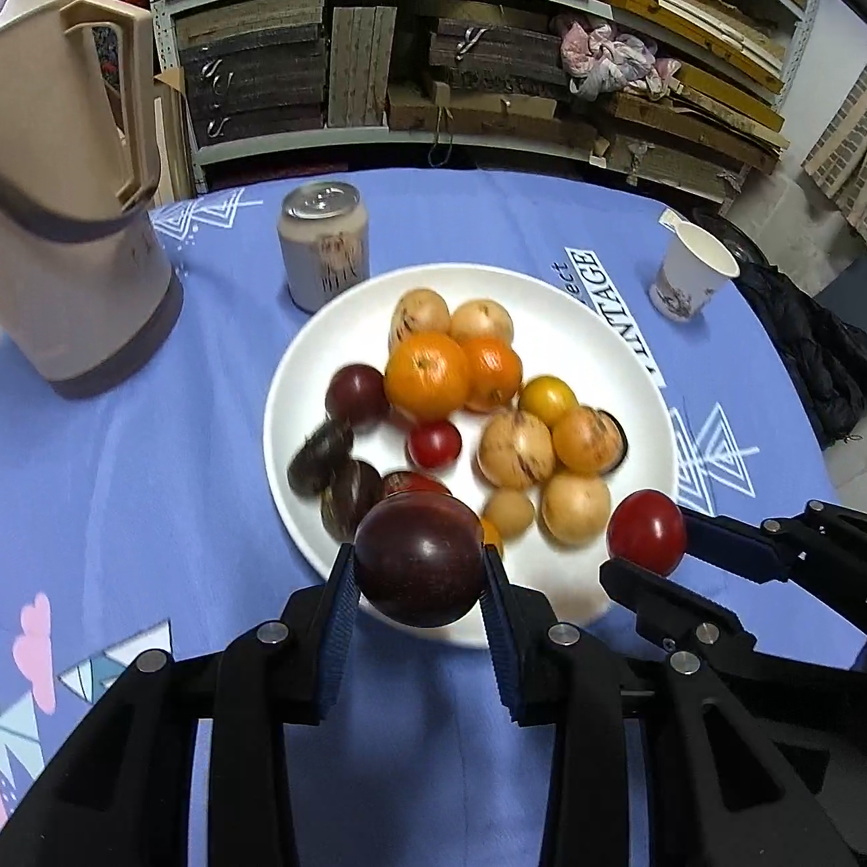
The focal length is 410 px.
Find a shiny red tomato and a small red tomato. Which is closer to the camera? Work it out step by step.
Shiny red tomato: at (647, 532), depth ≈ 12.3 cm
Small red tomato: at (433, 444), depth ≈ 22.7 cm
Depths: 12.3 < 22.7
Answer: shiny red tomato
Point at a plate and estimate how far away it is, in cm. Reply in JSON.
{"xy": [585, 352], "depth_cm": 28.7}
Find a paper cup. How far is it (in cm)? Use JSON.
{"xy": [690, 273], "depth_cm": 28.8}
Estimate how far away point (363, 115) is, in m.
0.88
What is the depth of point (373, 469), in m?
0.21
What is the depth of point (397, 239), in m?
0.35
